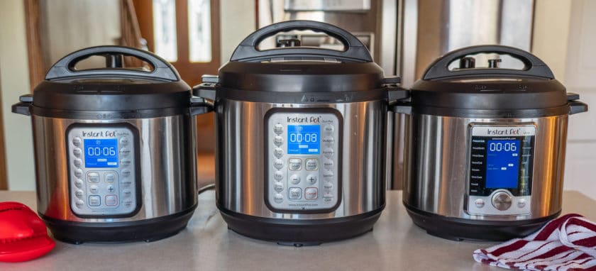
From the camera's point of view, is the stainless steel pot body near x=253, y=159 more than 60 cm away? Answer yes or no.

Yes.

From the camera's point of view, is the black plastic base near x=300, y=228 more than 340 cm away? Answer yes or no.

No.

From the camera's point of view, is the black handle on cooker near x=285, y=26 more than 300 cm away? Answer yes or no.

No.

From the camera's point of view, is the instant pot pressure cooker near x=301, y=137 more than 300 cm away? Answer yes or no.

No.

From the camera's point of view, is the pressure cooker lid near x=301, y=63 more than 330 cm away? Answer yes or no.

No.

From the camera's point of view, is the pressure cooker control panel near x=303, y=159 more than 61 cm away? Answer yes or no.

Yes.

